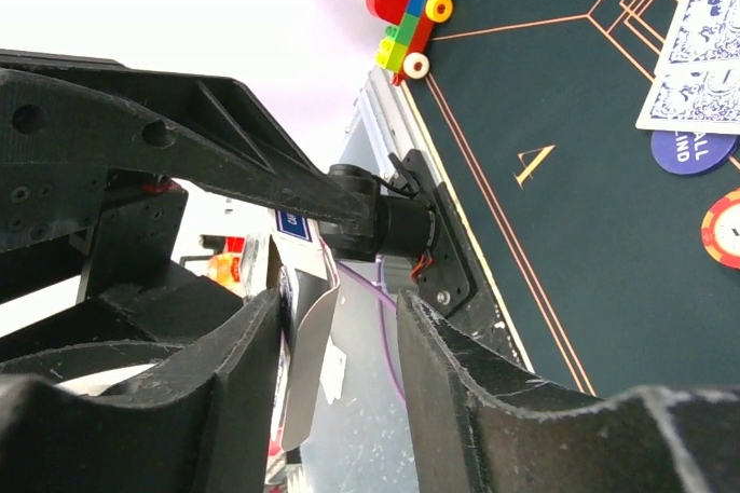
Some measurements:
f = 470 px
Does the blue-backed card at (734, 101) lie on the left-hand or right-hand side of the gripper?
right
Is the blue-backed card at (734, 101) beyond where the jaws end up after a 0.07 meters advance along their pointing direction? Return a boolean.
true
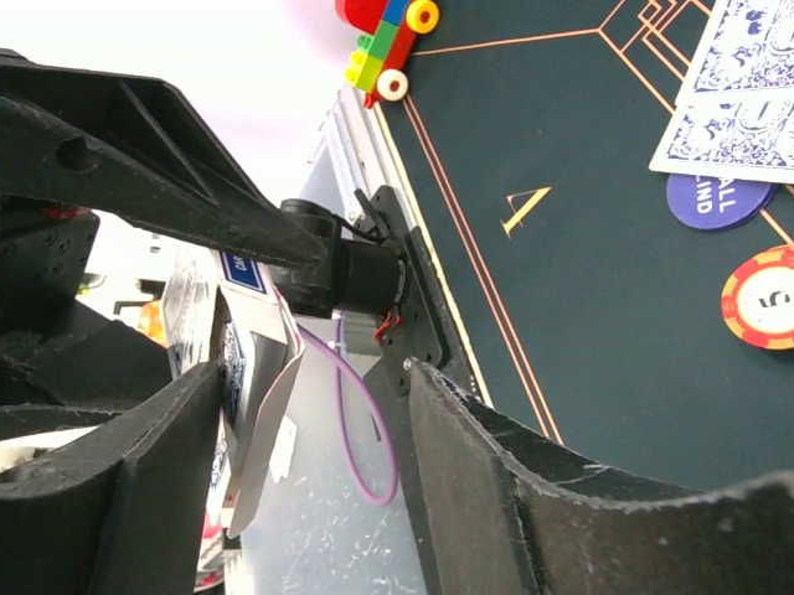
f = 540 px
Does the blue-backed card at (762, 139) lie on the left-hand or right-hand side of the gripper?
right
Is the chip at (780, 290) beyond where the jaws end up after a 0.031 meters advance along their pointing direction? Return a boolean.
true
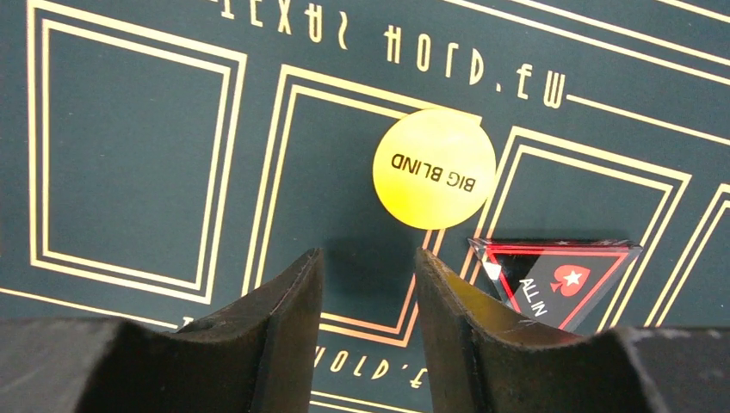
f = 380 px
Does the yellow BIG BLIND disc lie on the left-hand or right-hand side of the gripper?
right
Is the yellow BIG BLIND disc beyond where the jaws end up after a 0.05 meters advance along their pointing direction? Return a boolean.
false
